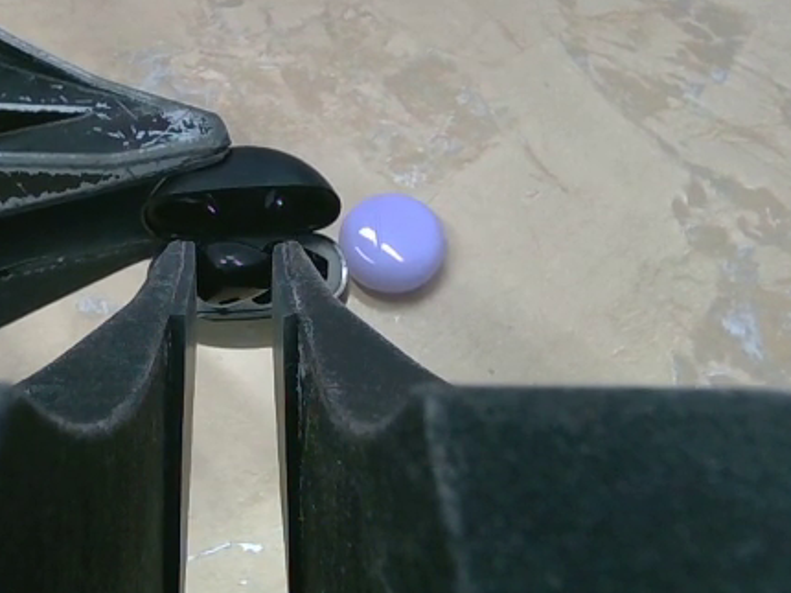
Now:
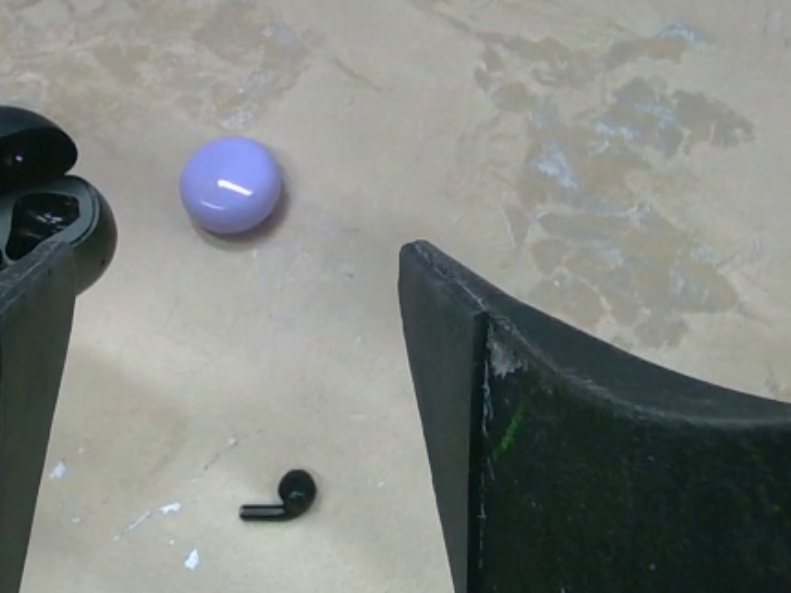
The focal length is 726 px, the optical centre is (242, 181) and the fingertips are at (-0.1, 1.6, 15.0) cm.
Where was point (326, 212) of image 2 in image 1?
[481, 300]
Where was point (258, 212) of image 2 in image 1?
[412, 279]
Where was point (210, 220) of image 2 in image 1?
[361, 271]
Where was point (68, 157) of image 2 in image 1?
[327, 217]
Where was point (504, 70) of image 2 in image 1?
[707, 209]
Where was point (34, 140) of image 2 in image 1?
[305, 195]
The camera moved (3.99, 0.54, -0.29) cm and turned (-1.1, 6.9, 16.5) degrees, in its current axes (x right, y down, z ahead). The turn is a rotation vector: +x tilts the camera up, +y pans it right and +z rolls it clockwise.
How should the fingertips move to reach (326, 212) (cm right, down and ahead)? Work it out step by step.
Same point in image 1: (481, 300)
Lens distortion: small
With the camera's turn undone = (481, 300) rotated by (1.1, -6.9, -16.5) degrees = (409, 224)
Shift in x = 409 − 326 = 83 px
Pixels from centre = 409 − 242 = 167 px
Depth = (focal length × move right − pixels from centre × move ahead) / shift = (726 × 3.99 − 167 × (-0.29)) / 83 = (2896.74 − (-48.43)) / 83 = 2945.17 / 83 = 35.5 cm
Right of the camera = (x − centre x) × depth / focal length = (326 − 242) × 35.5 / 726 = 4.1 cm
Down from the camera = (y − centre y) × depth / focal length = (212 − 181) × 35.5 / 726 = 1.5 cm
From the fingertips = (right, down, depth) − fingertips = (4.1, 1.5, 35.5) − (-0.1, 1.6, 15.0) = (4.2, -0.1, 20.5) cm
Between the fingers? no
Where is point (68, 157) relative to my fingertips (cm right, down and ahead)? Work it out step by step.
Same point in image 1: (327, 217)
Lens distortion: small
With the camera's turn undone = (327, 217) rotated by (1.1, -6.9, -16.5) degrees = (245, 190)
Shift in x = 245 − 68 = 177 px
Pixels from centre = 245 − 242 = 3 px
Depth = (focal length × move right − pixels from centre × move ahead) / shift = (726 × 3.99 − 3 × (-0.29)) / 177 = (2896.74 − (-0.87)) / 177 = 2897.61 / 177 = 16.4 cm
Right of the camera = (x − centre x) × depth / focal length = (68 − 242) × 16.4 / 726 = -3.9 cm
Down from the camera = (y − centre y) × depth / focal length = (157 − 181) × 16.4 / 726 = -0.5 cm
From the fingertips = (right, down, depth) − fingertips = (-3.9, -0.5, 16.4) − (-0.1, 1.6, 15.0) = (-3.8, -2.1, 1.4) cm
Between the fingers? no
